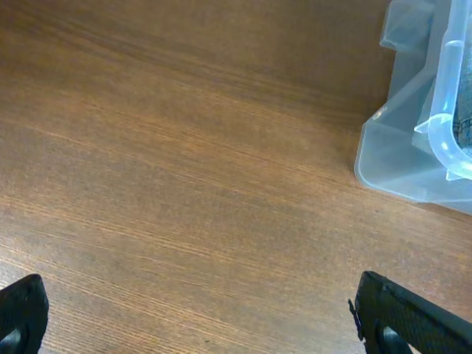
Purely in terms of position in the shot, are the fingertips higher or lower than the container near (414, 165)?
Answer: lower
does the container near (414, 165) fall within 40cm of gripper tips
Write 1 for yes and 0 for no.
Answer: 1
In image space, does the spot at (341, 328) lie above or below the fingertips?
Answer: below
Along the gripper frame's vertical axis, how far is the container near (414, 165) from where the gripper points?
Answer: 2.9cm down
